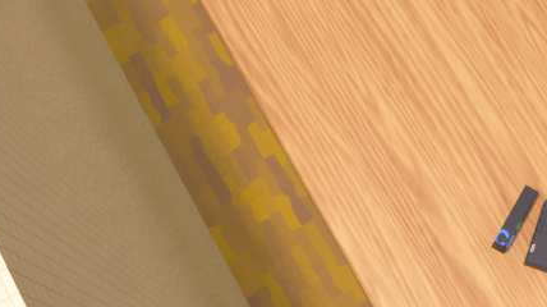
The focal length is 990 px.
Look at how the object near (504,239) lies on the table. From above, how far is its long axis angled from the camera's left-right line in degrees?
59

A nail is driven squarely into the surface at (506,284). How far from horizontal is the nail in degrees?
90

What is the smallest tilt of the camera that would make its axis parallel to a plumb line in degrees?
18

